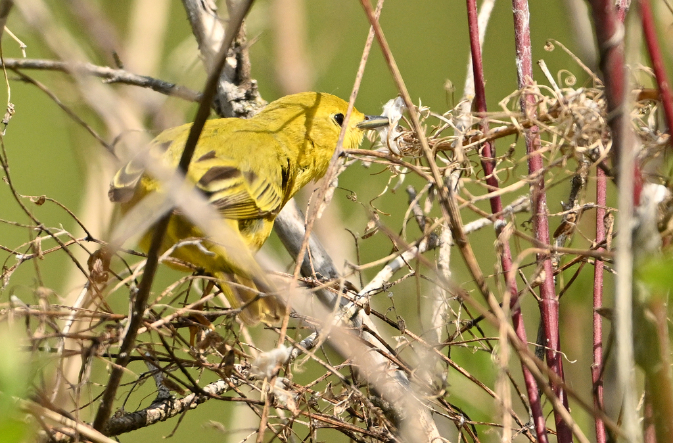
distance camera to the yellow warbler at (248, 179) (cm): 30
distance camera to pixel (282, 33) (cm): 31
distance camera to pixel (236, 204) (cm): 29
distance camera to pixel (125, 179) (cm): 27
distance camera to pixel (195, 7) (cm): 28
pixel (282, 33) ↔ the yellow warbler at (248, 179) distance (cm): 5
